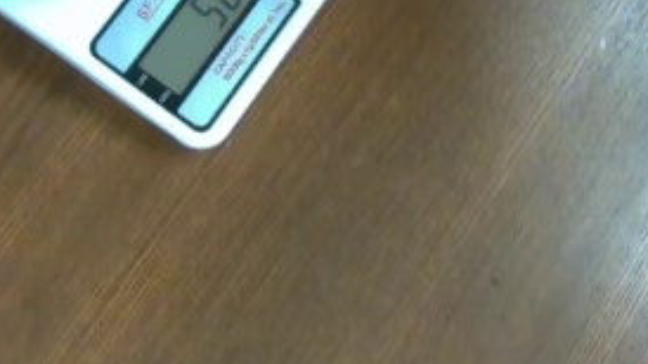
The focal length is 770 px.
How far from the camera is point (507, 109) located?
0.33 meters

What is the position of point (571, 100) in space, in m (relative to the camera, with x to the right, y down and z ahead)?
(0.107, -0.036, 0.338)

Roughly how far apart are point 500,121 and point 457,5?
0.05 m

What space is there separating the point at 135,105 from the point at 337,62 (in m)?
0.09

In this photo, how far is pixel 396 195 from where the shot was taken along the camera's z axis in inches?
12.63

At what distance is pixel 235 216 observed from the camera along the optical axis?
310 millimetres

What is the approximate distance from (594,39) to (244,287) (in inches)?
7.38

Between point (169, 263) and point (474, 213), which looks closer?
point (169, 263)

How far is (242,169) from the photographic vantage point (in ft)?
1.02

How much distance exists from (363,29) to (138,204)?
0.12 metres

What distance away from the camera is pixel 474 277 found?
0.32 m

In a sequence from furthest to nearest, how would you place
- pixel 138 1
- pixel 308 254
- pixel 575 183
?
pixel 575 183
pixel 308 254
pixel 138 1

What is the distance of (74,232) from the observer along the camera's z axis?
0.30 metres

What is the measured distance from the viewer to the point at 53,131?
30.3cm

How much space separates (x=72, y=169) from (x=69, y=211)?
0.02 m

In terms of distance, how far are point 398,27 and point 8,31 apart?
16.3 centimetres

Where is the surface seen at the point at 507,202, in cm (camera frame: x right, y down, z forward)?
(7.6, 0.8, 32.8)

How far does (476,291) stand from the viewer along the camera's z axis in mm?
321

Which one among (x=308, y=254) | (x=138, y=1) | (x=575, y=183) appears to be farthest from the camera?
(x=575, y=183)

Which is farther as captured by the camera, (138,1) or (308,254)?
(308,254)

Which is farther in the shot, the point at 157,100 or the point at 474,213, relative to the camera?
the point at 474,213

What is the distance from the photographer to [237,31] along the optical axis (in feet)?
0.99

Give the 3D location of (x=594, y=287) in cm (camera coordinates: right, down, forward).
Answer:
(11.2, 4.4, 32.9)
